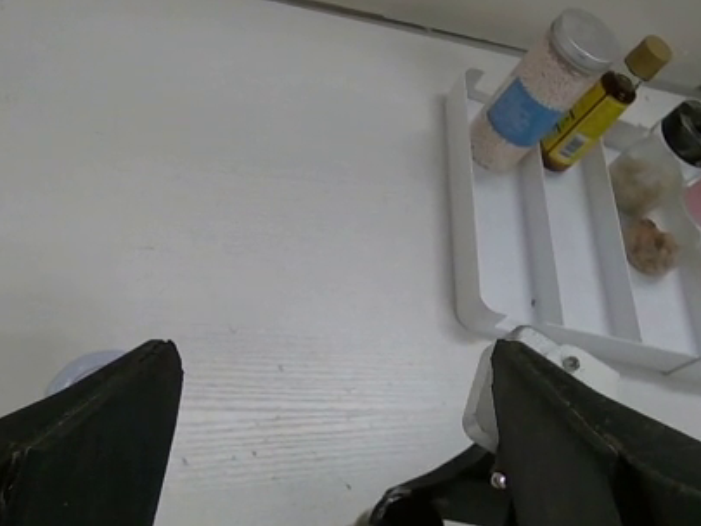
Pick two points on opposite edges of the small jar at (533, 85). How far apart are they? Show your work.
True size ≈ 5.6 cm
Endpoints: (514, 68), (563, 114)
Apparent size = sqrt((563 - 514)^2 + (114 - 68)^2) = 67 px
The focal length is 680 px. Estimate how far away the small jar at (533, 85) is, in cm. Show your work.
Distance = focal length * true size / apparent size = 680 * 5.6 / 67 = 56.8 cm
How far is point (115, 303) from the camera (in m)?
0.434
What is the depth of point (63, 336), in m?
0.411
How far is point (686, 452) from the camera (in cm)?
8.3
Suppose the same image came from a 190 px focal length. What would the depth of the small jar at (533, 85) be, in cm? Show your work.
Distance = focal length * true size / apparent size = 190 * 5.6 / 67 = 15.9 cm
